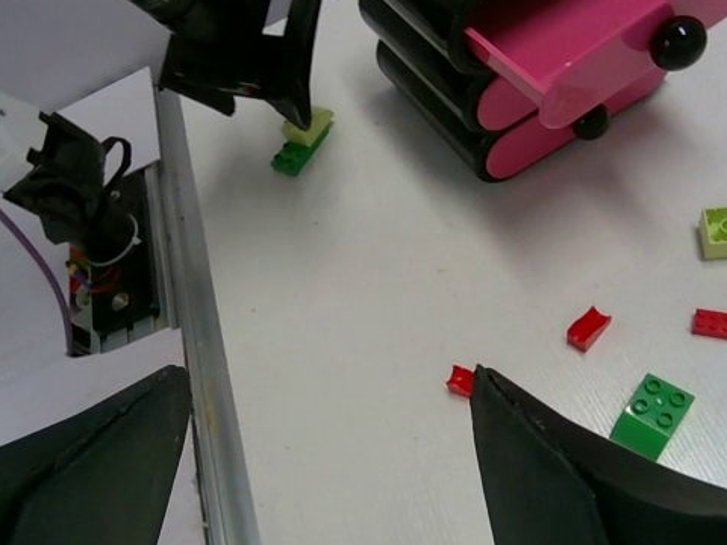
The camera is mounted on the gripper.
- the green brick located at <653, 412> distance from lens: 37 cm
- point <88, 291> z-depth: 60 cm
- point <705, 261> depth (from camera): 44 cm
